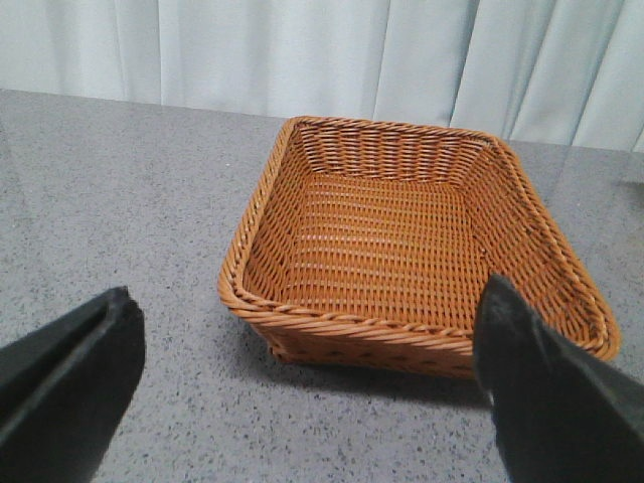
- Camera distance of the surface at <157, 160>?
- 58.3 cm
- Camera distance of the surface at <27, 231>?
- 43.7 cm
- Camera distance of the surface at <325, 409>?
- 30.6 cm
